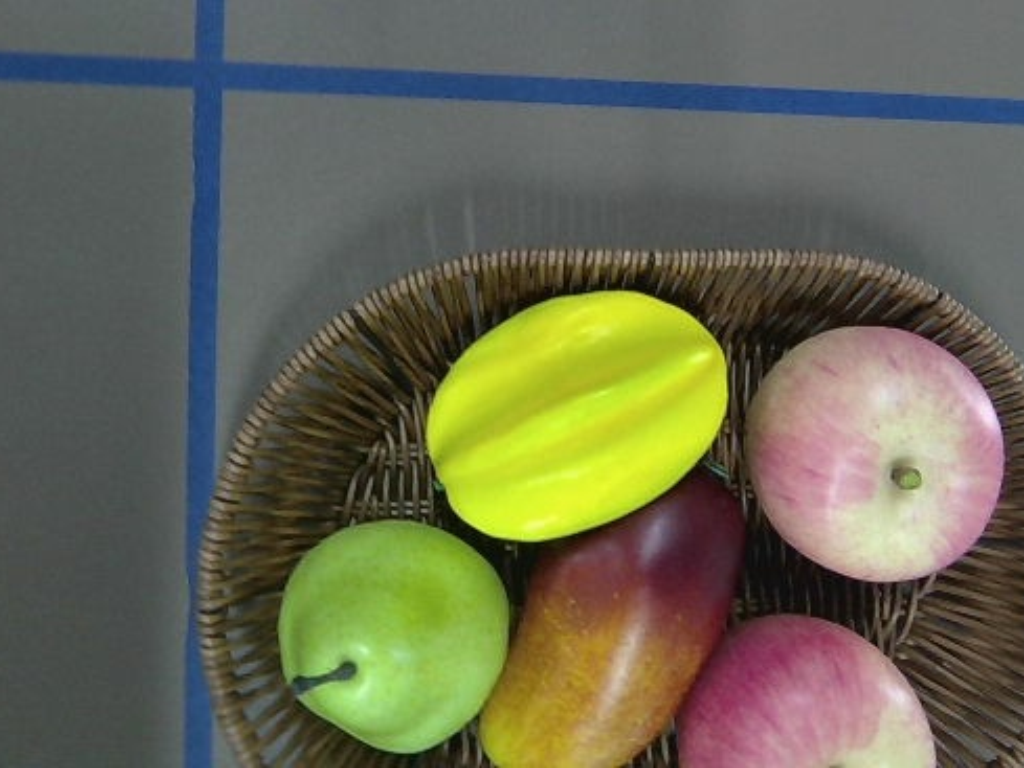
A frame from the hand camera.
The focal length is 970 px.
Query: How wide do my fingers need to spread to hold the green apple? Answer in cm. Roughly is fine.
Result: 7 cm
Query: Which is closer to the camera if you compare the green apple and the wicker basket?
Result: the green apple
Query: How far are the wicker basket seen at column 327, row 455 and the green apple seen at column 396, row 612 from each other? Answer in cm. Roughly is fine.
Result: 7 cm
